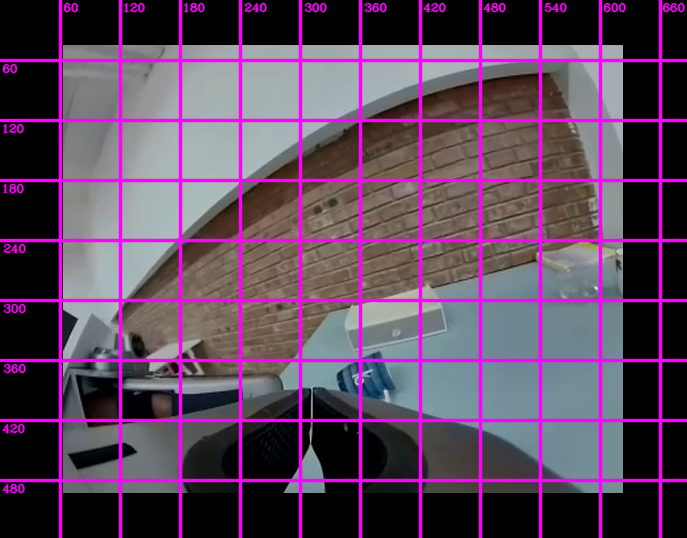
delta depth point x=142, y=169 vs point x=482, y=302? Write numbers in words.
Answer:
thirty-five centimetres
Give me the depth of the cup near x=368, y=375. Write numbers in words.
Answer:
thirty-one centimetres
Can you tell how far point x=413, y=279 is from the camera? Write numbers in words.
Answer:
seventy-six centimetres
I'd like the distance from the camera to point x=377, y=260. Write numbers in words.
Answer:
seventy-nine centimetres
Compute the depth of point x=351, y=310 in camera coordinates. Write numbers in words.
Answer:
sixty centimetres
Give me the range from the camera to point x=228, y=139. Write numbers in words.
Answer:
sixty-eight centimetres
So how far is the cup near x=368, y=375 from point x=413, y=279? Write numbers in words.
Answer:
fifty-three centimetres
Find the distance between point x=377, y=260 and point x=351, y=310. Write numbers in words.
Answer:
twenty-seven centimetres
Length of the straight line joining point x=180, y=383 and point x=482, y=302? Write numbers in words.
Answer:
sixty-five centimetres
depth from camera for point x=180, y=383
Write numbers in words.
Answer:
eight centimetres
